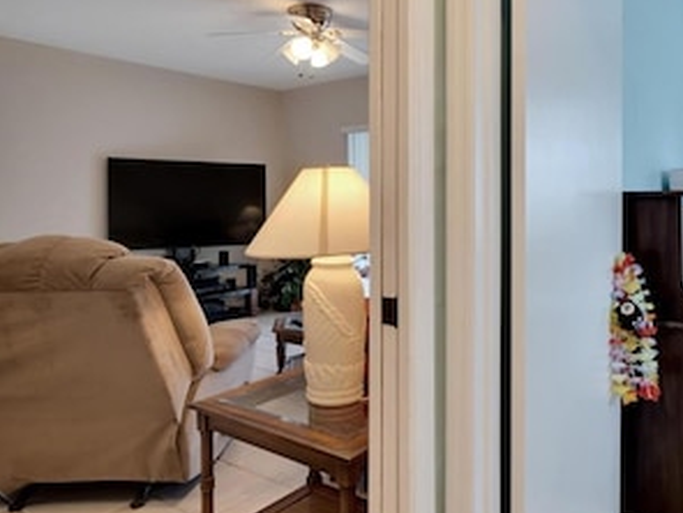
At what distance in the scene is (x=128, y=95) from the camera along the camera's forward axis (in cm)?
519

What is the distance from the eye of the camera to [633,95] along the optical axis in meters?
2.08

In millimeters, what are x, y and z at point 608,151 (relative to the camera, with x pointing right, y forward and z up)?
(851, 1633, 334)

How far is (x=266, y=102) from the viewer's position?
6.19m

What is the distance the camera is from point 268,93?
6197 mm

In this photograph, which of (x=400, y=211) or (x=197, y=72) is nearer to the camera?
(x=400, y=211)

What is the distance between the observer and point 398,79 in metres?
1.13

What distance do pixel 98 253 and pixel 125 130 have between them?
3.42 metres

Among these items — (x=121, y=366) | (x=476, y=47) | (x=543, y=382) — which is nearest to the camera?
(x=476, y=47)

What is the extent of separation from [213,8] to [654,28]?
264cm

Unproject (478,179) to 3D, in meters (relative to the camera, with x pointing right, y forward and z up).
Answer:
(0.30, 1.15, 0.17)

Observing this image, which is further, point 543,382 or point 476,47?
point 543,382

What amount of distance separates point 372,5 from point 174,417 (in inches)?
68.3

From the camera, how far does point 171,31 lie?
164 inches

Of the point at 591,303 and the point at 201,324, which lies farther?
the point at 201,324

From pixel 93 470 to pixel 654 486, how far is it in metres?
2.08

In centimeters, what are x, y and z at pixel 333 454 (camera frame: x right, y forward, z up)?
(0, 150, -48)

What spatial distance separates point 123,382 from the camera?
2288mm

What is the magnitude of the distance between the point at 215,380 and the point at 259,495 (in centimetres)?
49

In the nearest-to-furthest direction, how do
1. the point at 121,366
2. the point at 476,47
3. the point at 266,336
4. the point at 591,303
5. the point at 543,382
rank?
the point at 476,47 → the point at 543,382 → the point at 591,303 → the point at 121,366 → the point at 266,336

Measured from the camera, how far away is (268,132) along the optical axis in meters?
6.25

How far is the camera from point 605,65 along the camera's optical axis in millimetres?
1579

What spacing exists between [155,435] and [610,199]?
6.15 ft
